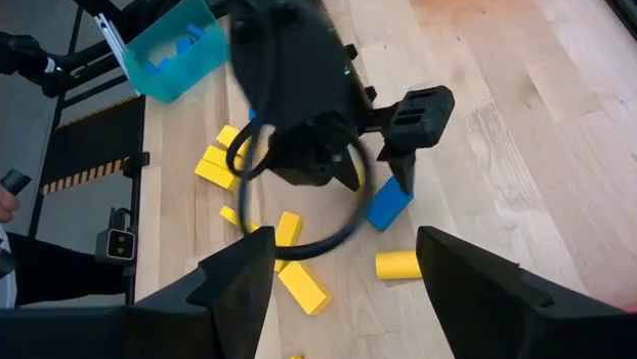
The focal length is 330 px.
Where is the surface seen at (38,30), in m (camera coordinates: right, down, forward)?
(-2.329, -1.239, 2.736)

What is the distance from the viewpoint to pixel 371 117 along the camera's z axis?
0.284 m

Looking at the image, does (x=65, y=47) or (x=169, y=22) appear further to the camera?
(x=65, y=47)

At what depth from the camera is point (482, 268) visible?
7.4 cm

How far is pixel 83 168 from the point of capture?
1924 mm

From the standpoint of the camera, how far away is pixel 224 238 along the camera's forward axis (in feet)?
1.550

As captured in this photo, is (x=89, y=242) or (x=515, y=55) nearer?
(x=515, y=55)

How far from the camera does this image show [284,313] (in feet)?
1.334

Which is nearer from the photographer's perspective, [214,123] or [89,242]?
[214,123]

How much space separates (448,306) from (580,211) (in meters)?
0.347

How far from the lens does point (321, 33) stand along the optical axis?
17.4 centimetres

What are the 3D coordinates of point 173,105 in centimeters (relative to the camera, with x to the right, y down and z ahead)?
(-26.9, -13.7, 61.2)

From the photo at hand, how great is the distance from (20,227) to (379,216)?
7.889 feet

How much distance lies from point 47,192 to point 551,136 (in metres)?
2.469

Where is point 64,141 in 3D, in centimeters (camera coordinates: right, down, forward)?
(-162.4, -24.5, 209.4)

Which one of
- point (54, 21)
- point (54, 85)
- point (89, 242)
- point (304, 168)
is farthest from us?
point (54, 21)

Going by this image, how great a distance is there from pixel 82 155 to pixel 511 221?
7.543 feet

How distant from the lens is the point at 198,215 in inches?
19.78

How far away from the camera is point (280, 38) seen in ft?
0.569

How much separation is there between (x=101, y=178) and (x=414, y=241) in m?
1.958

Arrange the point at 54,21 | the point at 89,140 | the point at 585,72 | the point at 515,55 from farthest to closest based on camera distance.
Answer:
the point at 54,21, the point at 89,140, the point at 515,55, the point at 585,72

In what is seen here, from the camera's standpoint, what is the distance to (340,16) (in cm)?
54.9

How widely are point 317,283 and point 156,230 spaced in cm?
29.0
